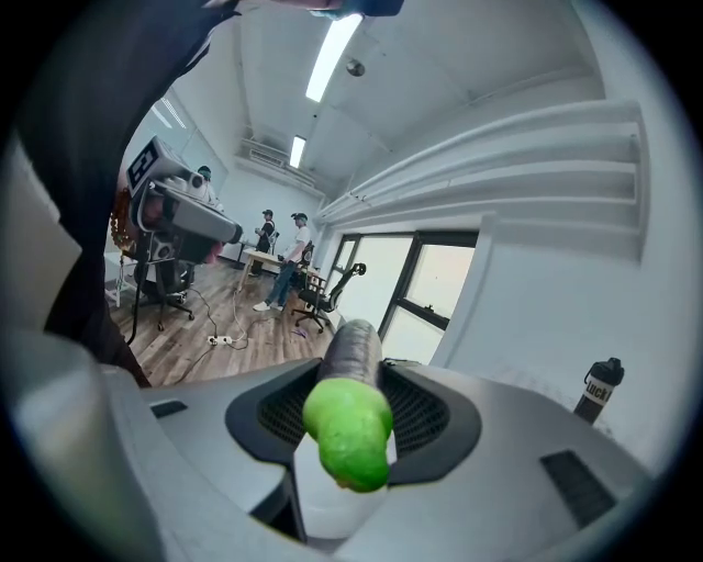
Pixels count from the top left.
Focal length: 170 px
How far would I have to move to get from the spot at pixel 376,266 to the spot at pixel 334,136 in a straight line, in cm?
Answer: 255.0cm.
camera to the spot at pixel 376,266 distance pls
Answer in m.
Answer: 2.708m.
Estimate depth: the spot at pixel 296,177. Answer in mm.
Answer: 3981mm.
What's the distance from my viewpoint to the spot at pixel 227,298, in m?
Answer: 2.198m.
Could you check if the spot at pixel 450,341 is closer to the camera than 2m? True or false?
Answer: True.
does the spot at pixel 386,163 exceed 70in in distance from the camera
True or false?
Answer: True.
